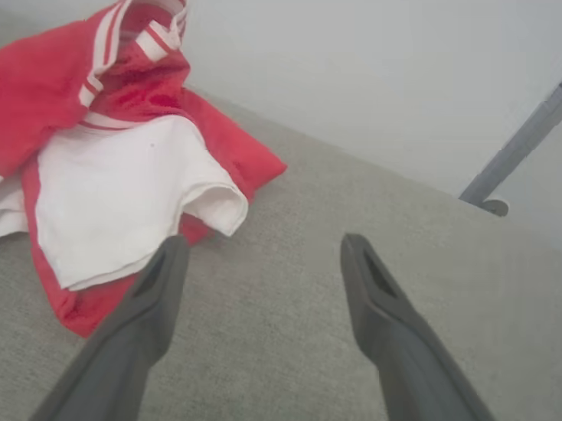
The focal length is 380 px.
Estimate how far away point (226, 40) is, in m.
0.526
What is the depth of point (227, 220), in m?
0.180
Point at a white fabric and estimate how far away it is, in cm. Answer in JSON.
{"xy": [129, 177], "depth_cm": 21.5}
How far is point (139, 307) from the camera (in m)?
0.079
